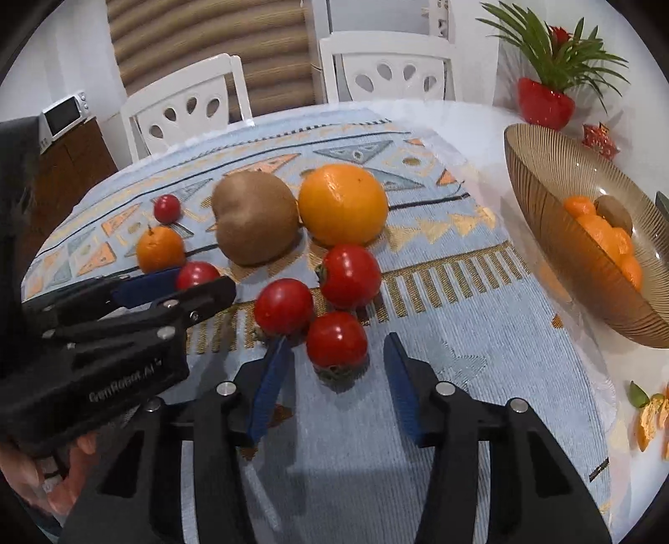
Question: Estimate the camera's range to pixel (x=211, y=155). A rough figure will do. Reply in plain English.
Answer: Maybe 284 mm.

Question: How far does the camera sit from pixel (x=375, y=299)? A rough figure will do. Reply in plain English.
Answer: About 142 mm from the camera.

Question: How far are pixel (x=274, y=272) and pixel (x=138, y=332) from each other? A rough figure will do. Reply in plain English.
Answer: Best guess: 100 mm.

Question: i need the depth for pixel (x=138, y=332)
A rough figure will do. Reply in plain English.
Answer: Approximately 69 mm.

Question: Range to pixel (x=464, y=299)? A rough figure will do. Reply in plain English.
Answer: About 134 mm from the camera.

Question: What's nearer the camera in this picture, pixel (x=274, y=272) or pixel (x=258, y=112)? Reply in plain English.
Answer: Pixel (x=274, y=272) is nearer the lens.

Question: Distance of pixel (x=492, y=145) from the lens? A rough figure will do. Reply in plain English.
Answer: Its depth is about 294 mm.

